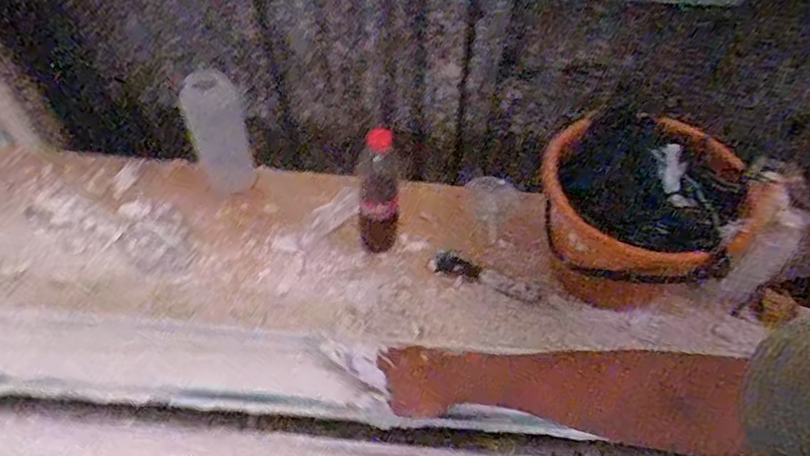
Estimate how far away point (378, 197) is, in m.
0.88
